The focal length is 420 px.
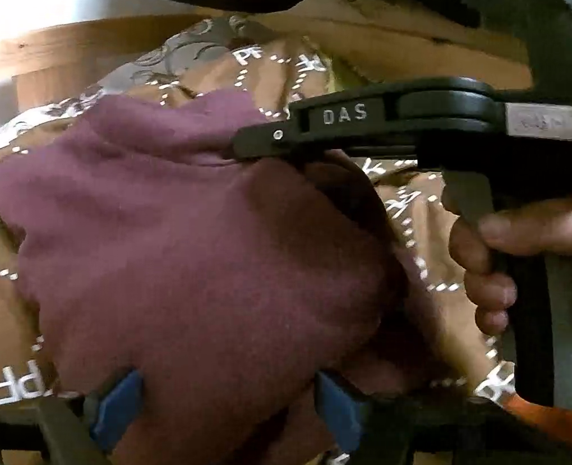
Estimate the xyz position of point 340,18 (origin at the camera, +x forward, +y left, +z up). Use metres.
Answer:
(0.532, -0.084, 0.301)

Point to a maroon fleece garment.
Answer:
(203, 244)

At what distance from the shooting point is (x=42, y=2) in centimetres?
43.8

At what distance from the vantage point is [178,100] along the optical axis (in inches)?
15.05

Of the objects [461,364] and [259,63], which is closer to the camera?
[461,364]

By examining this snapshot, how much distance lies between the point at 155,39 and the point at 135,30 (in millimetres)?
37

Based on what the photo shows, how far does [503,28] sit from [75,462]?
1.584ft

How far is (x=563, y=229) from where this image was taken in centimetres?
13.0

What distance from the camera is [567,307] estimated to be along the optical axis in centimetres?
14.0

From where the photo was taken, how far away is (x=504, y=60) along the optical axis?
0.405m

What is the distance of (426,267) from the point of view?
28.0cm

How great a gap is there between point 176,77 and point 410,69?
291 millimetres

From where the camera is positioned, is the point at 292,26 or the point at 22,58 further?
the point at 292,26

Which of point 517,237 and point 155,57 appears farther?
point 155,57

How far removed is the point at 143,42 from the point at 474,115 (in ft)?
1.772

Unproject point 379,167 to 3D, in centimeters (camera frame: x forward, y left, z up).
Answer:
(34.5, -7.9, 5.5)

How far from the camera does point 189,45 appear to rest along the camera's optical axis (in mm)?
461

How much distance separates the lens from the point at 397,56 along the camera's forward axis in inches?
19.57
